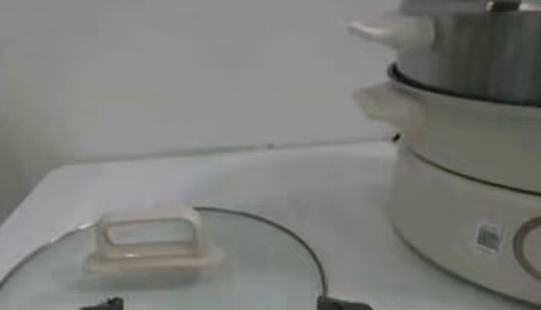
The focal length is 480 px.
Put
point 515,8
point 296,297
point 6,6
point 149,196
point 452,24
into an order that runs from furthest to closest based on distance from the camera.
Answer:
point 6,6
point 149,196
point 296,297
point 452,24
point 515,8

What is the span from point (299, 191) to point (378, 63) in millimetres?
237

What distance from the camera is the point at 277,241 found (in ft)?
1.505

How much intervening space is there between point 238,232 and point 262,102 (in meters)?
0.273

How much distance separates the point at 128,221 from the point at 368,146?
1.412 feet

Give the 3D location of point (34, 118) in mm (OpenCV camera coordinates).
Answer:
(-347, -55, 674)

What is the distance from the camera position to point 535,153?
1.064 feet

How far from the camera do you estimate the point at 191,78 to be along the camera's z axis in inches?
26.81

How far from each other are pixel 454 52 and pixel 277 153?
37.3 centimetres

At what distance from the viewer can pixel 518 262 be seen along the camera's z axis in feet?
1.137

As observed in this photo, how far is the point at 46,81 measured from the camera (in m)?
0.659

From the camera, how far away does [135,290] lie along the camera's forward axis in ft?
1.266

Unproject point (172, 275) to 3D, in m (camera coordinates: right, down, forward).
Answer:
(-0.085, 0.104, 0.404)

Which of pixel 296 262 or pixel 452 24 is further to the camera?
pixel 296 262

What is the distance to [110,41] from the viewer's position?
25.70 inches

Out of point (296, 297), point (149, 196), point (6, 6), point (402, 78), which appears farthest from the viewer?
point (6, 6)

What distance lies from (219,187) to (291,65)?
208mm

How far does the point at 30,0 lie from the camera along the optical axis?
62.5 cm

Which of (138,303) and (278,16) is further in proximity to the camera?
(278,16)

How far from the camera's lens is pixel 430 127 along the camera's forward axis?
1.255 feet

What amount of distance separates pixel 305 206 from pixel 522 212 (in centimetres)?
23.8

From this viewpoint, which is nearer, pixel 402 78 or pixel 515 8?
pixel 515 8

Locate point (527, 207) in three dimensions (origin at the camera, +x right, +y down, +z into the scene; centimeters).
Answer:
(16.3, 3.5, 33.5)
